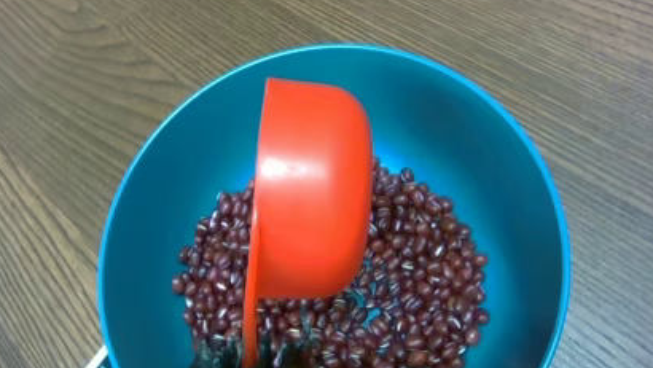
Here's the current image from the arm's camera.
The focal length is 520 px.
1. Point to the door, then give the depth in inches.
The camera can't see the door from here.
2. Point to the red-orange measuring cup, then give the depth in inches.
(312, 187), 4.4 in
3. Locate a blue bowl and estimate the distance from the camera (inches).
(513, 172), 7.6 in
4. is pixel (301, 214) further away than 8 in from cam
No
